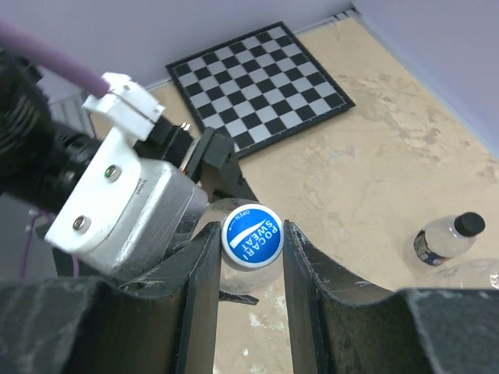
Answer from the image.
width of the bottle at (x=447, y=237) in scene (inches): 2
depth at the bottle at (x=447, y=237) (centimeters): 41
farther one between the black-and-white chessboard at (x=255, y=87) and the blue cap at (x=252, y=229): black-and-white chessboard
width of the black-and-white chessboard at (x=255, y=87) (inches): 12
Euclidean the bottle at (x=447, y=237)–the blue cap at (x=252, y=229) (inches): 15
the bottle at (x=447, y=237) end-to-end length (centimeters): 11
